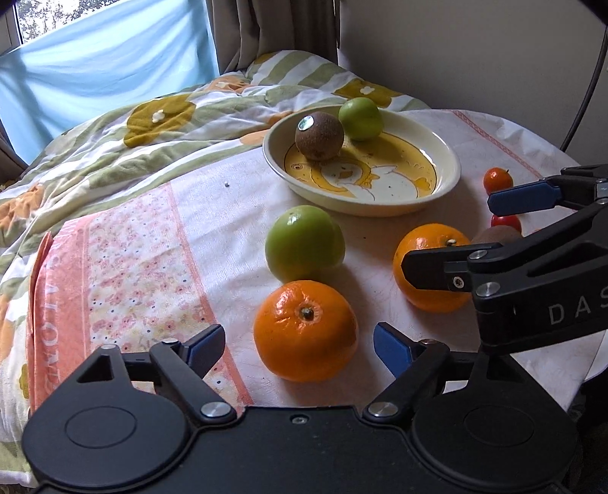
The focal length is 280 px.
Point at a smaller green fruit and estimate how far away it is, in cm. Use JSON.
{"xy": [360, 117], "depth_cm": 27.5}
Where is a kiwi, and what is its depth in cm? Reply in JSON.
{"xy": [319, 132], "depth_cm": 25.3}
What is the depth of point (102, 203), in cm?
57.1
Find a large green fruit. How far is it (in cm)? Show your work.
Pixel: (304, 242)
Edge pixels: (265, 246), (343, 239)
Apparent span = √((343 - 265)² + (246 - 239)²) = 78 px
Physical span ≈ 5.1 cm
Distance from the camera = focal length · physical span / apparent span = 280 · 5.1 / 78 = 18.3 cm
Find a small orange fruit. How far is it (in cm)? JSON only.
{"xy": [304, 326], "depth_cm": 12.1}
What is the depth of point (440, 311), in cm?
16.7
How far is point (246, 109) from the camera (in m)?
0.705
